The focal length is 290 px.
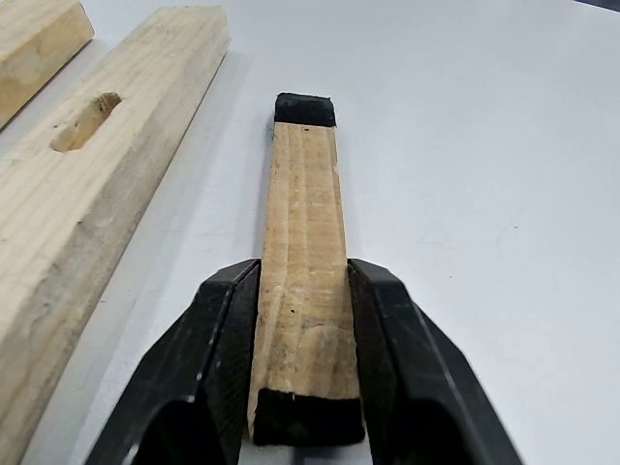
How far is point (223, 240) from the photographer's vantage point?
0.381ft

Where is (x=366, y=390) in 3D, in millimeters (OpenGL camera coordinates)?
(15, -34, -71)

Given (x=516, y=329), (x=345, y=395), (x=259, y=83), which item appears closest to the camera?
(x=345, y=395)

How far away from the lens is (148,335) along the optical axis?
3.65 inches

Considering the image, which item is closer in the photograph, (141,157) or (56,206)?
(56,206)

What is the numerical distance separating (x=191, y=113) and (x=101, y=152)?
0.206 feet

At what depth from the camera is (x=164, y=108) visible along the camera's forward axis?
122mm

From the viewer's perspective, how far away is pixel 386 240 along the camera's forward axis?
0.404 ft

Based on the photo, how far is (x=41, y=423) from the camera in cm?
7.6

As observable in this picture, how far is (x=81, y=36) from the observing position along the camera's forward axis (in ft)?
0.590

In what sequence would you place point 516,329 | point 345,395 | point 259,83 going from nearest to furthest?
point 345,395 → point 516,329 → point 259,83

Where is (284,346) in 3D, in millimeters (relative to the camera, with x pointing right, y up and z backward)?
(-6, -27, -82)

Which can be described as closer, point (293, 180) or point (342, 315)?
point (342, 315)

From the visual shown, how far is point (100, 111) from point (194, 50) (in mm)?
59

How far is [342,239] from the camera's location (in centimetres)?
10.3

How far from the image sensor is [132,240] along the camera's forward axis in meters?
0.109

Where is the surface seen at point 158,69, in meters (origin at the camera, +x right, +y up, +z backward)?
(-0.067, 0.082, -0.133)

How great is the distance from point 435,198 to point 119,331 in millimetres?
136

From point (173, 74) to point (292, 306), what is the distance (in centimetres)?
11.8

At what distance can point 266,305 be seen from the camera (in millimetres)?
88

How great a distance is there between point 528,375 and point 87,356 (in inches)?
5.43

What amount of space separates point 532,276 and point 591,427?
5.3 centimetres

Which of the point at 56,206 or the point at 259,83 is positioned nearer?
the point at 56,206
